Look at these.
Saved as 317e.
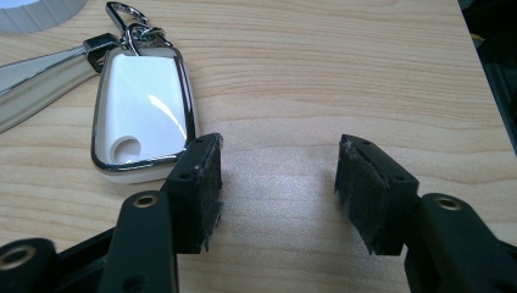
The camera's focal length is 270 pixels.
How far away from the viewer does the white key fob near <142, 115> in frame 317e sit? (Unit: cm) approx. 11.0 cm
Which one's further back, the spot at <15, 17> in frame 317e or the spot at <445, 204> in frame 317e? the spot at <15, 17> in frame 317e
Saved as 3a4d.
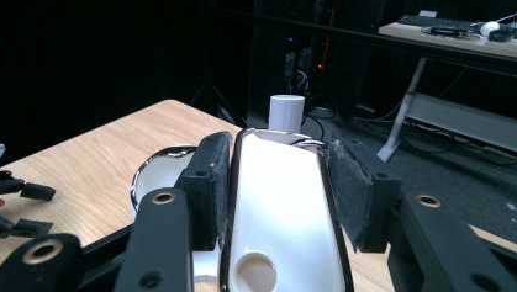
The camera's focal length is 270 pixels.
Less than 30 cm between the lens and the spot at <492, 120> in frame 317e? yes
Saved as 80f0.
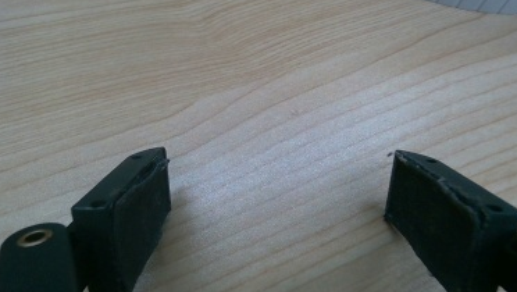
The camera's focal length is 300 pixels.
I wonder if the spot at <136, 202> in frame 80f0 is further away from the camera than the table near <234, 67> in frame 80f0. no
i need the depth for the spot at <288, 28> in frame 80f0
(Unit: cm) approx. 15.3 cm
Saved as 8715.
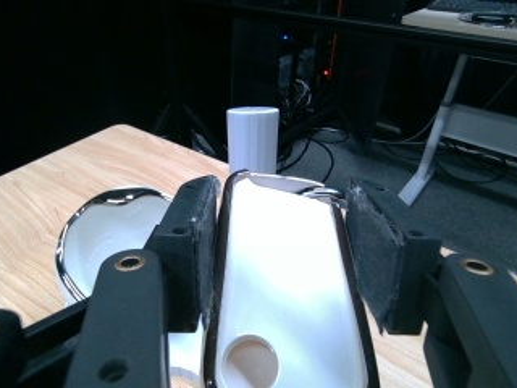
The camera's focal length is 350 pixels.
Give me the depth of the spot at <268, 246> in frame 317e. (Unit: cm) approx. 9.9 cm
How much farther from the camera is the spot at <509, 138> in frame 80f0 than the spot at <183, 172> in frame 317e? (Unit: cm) 5.7 cm
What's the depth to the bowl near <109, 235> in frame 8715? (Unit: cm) approx. 33.6 cm
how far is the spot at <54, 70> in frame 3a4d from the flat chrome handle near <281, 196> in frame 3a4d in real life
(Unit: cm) approx. 113.0 cm
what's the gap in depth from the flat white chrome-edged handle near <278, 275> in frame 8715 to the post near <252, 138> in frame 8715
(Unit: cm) approx. 5.4 cm
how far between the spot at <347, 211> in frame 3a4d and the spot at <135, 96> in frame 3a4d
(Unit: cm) approx. 126.9 cm
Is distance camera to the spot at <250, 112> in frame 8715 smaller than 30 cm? yes
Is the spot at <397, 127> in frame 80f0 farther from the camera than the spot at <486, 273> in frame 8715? yes
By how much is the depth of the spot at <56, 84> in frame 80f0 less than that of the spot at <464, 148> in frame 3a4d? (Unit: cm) 158.8 cm
